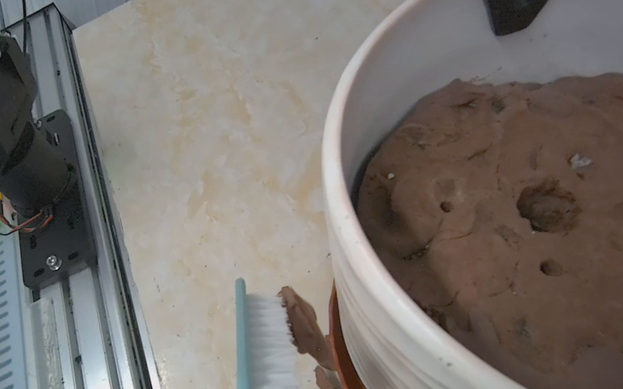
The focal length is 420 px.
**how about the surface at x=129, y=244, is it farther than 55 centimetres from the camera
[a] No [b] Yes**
a

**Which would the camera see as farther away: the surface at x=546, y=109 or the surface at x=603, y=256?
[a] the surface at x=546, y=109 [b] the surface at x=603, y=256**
a

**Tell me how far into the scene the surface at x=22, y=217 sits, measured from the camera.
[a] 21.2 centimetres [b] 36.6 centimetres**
b

